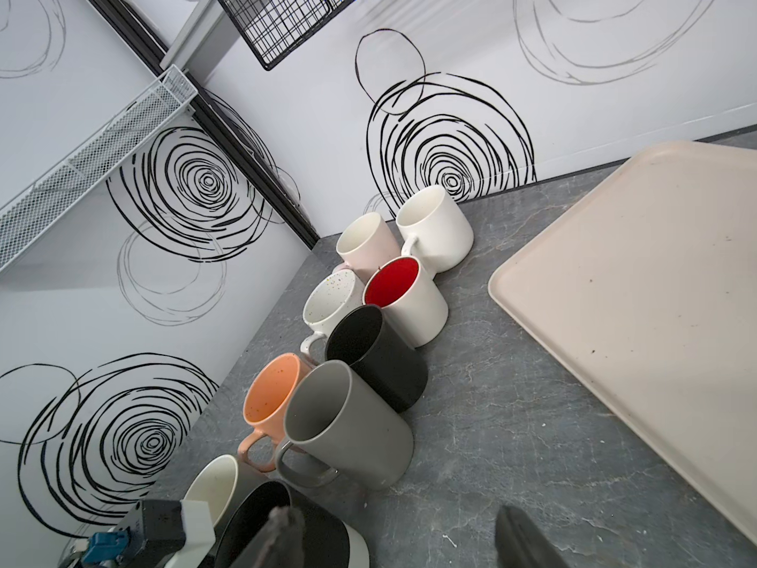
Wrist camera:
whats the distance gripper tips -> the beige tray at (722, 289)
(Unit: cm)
34.7 centimeters

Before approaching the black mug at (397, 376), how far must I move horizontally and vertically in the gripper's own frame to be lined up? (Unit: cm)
0.3 centimeters to the right, 13.8 centimeters down

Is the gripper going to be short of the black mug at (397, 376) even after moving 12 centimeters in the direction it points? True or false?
true

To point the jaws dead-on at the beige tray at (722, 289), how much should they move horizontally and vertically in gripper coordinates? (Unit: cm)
27.3 centimeters to the right, 2.5 centimeters down

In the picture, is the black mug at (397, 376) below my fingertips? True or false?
false

